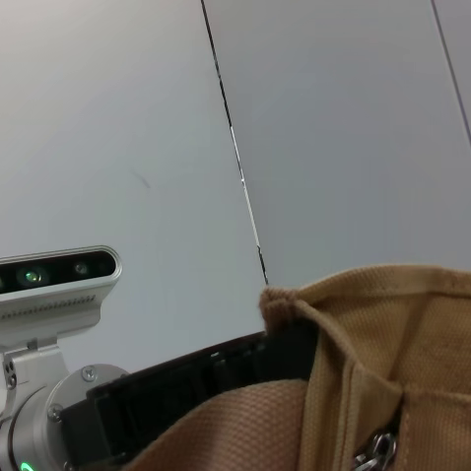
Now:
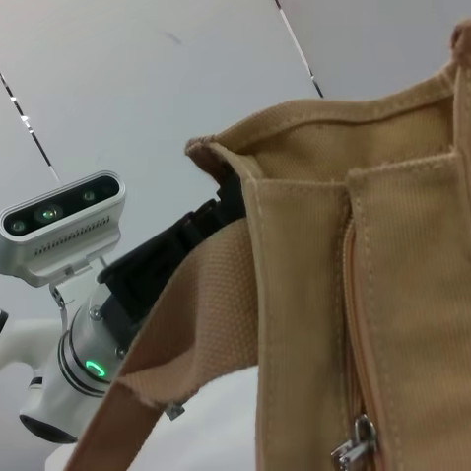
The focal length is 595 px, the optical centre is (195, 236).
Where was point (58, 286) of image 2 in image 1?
[15, 359]
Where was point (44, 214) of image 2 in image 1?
[27, 276]
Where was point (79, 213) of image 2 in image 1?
[65, 285]
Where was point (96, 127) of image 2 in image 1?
[54, 236]
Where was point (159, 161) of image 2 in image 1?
hidden
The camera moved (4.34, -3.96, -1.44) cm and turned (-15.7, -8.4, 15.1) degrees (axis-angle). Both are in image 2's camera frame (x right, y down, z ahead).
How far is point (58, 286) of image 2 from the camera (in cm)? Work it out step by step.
In image 1: (15, 359)
Lens distortion: small
With the camera's turn undone = (15, 359) rotated by (15.7, 8.4, -15.1) degrees = (125, 224)
Disparity in x = 125 − 58 = 67 px
Pixels from centre = 125 − 195 = -70 px
Depth = (focal length × move right − pixels from centre × move ahead) ÷ disparity = (595 × 4.34 − (-70) × (-1.44)) ÷ 67 = (2582.3 − 100.8) ÷ 67 = 2481.5 ÷ 67 = 37.0 cm
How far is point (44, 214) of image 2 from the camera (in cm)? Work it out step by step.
In image 1: (27, 276)
Lens distortion: small
With the camera's turn undone = (27, 276) rotated by (15.7, 8.4, -15.1) degrees = (111, 145)
Disparity in y = 145 − 214 = -69 px
Pixels from centre = 145 − 236 = -91 px
Depth = (focal length × move down − pixels from centre × move ahead) ÷ disparity = (595 × (-3.96) − (-91) × (-1.44)) ÷ (-69) = (-2356.2 − 131.04) ÷ (-69) = -2487.24 ÷ (-69) = 36.0 cm
